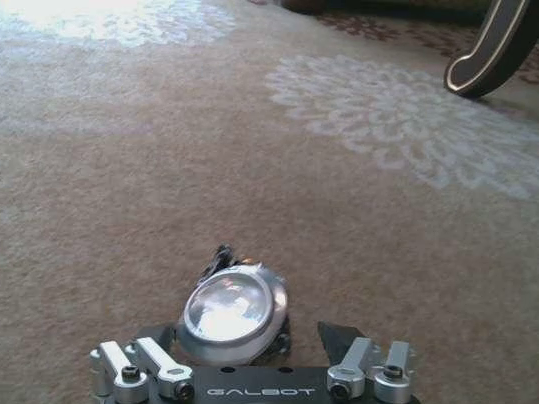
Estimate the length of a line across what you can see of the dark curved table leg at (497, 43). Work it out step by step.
Physical span ≈ 7.8 cm
Endpoints: (480, 31), (521, 61)
Span in the image = √((521 − 480)² + (61 − 31)²) = 51 px
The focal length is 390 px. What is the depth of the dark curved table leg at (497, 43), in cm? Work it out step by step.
Depth = focal length × physical span ÷ span in the image = 390 × 7.8 ÷ 51 = 59.6 cm
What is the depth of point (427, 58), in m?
0.812
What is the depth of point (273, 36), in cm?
77.1
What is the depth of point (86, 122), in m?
0.416
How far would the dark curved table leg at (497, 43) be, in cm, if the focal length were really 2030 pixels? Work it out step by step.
Depth = focal length × physical span ÷ span in the image = 2030 × 7.8 ÷ 51 = 310.5 cm
